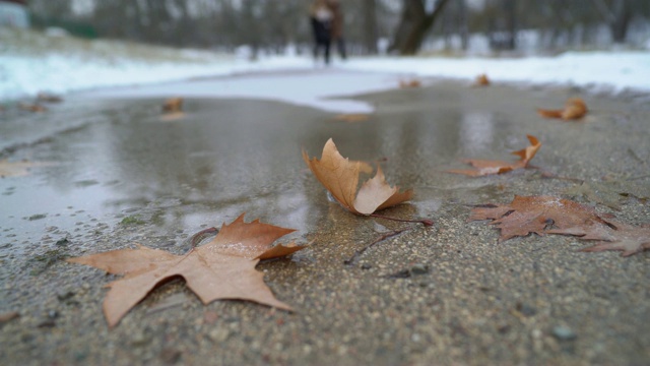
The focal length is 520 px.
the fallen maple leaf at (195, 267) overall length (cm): 17
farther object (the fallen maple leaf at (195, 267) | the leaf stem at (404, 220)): leaf stem
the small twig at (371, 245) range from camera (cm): 41
